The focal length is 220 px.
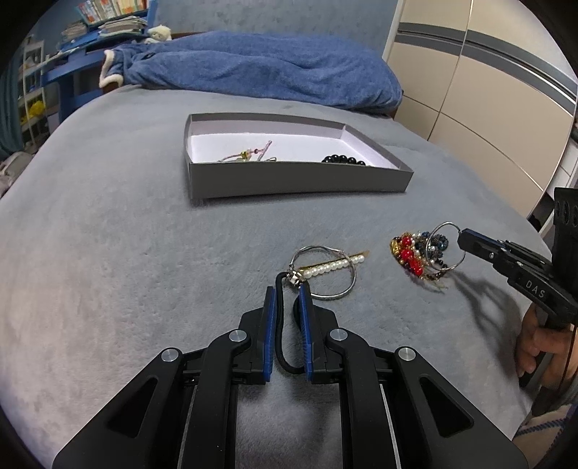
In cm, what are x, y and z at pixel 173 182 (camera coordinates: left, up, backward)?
(11.9, 5.8, -20.1)

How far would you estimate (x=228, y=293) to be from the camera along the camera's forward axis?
0.13 meters

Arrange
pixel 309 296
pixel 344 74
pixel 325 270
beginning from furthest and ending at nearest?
pixel 344 74, pixel 325 270, pixel 309 296

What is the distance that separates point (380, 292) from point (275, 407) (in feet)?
0.36

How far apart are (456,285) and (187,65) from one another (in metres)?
1.04

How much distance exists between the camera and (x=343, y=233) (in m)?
0.19

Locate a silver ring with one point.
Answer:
(327, 272)

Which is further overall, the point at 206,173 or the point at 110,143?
the point at 110,143

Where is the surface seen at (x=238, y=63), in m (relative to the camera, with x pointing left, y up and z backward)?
(0.204, 0.703, -0.673)

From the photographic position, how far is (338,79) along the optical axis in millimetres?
778

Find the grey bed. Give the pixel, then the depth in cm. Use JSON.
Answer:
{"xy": [108, 235], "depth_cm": 13.5}

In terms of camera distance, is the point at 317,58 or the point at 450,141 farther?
the point at 450,141

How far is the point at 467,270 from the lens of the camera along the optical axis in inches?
7.62

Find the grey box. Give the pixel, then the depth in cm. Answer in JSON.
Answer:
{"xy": [300, 179], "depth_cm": 20.7}

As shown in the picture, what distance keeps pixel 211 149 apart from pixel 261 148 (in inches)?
2.76

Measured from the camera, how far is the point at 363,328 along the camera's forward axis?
0.13 meters

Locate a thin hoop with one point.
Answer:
[445,246]

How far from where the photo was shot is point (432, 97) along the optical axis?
1.09 meters

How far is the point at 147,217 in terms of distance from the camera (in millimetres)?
159

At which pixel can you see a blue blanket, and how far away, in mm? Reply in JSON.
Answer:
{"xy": [260, 69], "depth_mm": 702}

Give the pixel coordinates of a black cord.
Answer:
(280, 327)

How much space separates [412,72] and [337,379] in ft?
6.53

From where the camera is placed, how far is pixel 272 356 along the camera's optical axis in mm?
75
